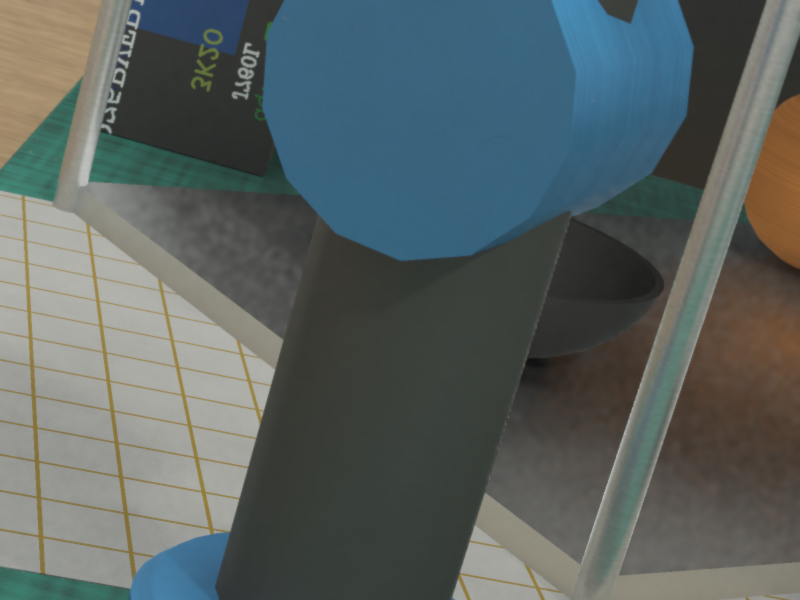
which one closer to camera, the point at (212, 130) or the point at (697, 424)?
the point at (697, 424)
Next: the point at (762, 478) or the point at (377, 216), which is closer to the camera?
the point at (377, 216)
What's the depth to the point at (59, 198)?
approx. 31.3 inches
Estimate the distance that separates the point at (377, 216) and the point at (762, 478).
approx. 12.4 inches
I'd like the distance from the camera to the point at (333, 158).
approx. 16.5 inches
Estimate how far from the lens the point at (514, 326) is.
approx. 17.3 inches
